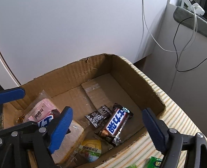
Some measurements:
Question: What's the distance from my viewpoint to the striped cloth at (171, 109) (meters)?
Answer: Maybe 0.205 m.

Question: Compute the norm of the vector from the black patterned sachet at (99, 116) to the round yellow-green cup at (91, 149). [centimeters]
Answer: Around 5.9 cm, point to point.

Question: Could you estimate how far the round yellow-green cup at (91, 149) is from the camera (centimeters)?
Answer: Its depth is about 14.0 cm.

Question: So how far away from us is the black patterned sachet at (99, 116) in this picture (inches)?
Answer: Approximately 7.0 in.

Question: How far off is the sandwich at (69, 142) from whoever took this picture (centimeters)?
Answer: Close to 13.3 cm.

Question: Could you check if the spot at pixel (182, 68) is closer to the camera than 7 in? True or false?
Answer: False

